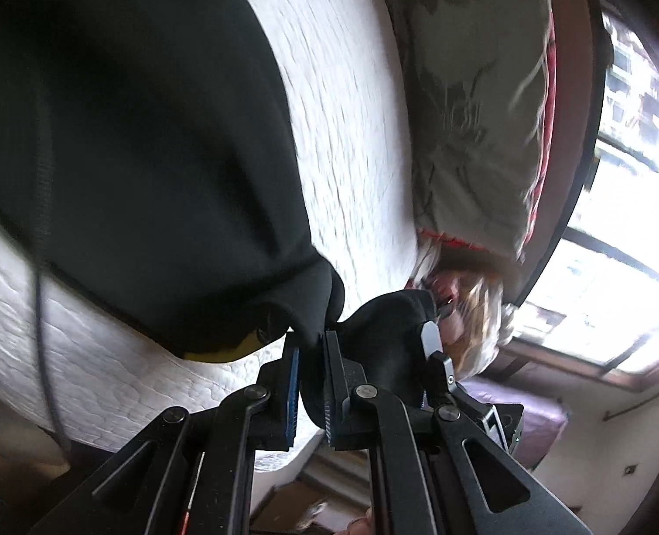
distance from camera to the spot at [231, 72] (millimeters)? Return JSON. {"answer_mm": 102}
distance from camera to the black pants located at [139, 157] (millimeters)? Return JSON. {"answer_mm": 88}
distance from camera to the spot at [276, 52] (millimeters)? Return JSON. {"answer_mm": 139}
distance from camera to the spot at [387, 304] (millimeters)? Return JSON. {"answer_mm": 163}
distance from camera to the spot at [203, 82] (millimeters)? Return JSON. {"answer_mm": 92}
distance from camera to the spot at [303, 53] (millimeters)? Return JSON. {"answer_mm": 161}
